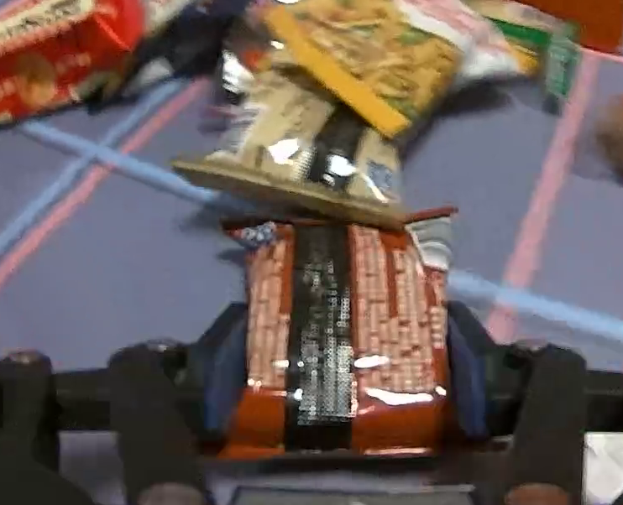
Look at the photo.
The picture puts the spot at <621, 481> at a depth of 13.0 cm.
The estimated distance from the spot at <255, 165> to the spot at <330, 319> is 6.7 cm.
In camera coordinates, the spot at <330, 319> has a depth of 13.3 cm.
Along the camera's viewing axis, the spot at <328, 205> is 15.5 cm out.
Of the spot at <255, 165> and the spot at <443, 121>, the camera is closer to the spot at <255, 165>.
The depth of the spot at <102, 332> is 17.8 cm.
